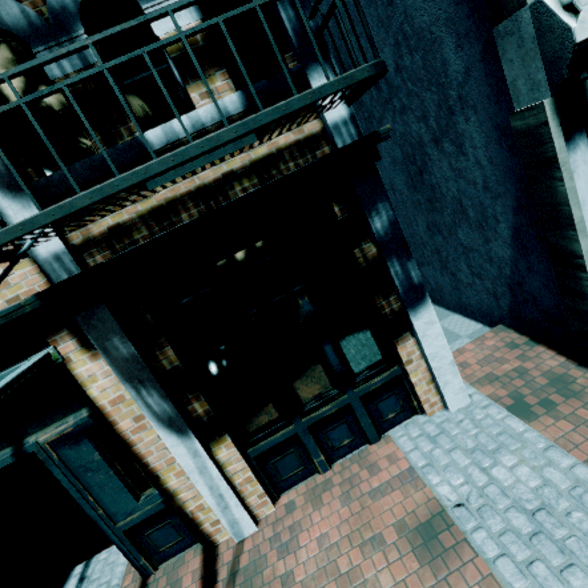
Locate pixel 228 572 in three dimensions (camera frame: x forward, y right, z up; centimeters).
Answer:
(457, -69, -304)

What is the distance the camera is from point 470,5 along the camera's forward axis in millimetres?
4187

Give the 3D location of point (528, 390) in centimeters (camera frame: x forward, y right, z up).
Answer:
(477, 285, -117)

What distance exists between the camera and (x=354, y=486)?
15.7 ft

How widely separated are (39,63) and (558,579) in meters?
4.85

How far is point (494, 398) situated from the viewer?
16.2 ft

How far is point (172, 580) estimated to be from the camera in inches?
193

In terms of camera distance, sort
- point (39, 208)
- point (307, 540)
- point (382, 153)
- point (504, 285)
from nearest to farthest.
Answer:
point (39, 208) < point (307, 540) < point (504, 285) < point (382, 153)

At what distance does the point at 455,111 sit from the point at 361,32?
2379 mm

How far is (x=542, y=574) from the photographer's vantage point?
287 cm

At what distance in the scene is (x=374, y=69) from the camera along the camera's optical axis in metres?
3.09

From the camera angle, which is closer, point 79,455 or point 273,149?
point 273,149

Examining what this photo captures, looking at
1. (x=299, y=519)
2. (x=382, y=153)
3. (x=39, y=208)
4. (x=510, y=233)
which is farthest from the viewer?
(x=382, y=153)

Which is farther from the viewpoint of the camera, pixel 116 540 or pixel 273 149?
pixel 116 540

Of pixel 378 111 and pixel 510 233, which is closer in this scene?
pixel 510 233

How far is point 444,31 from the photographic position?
15.5 ft

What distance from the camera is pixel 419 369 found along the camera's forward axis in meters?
5.08

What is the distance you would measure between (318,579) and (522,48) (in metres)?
5.21

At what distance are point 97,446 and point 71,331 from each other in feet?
4.54

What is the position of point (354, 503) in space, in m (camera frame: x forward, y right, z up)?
(4.53, 0.69, -2.33)

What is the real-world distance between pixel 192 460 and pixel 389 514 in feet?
7.13

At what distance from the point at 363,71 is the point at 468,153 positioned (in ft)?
9.29

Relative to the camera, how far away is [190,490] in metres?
4.91
